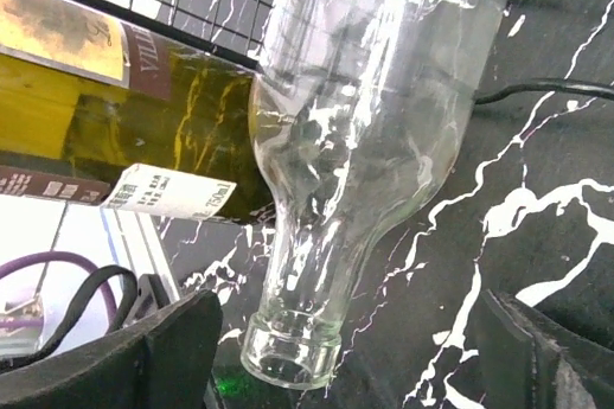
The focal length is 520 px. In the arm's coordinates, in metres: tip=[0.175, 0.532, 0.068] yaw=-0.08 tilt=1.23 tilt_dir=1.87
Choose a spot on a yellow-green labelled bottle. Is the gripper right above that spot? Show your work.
Yellow-green labelled bottle: at (97, 106)
Going straight down, the gripper lands at: (447, 309)
Gap right in the picture: about -0.072 m
Gap up in the picture: about 0.068 m
Picture right, in the arm's axes = (cos(yaw), sin(yaw)) = (cos(-0.08), sin(-0.08)) = (0.997, -0.080)
Picture up, in the arm's axes = (-sin(yaw), cos(yaw)) = (0.080, 0.997)
Move = gap right * picture right + gap up * picture up = -0.072 * (0.997, -0.080) + 0.068 * (0.080, 0.997) = (-0.066, 0.074) m
Goal = tip + move = (0.175, 0.532) + (-0.066, 0.074) = (0.109, 0.606) m
Length of the move = sqrt((-0.066)^2 + 0.074^2) = 0.099 m
Lined up (within 0.02 m)? 0.099 >= 0.02, so no
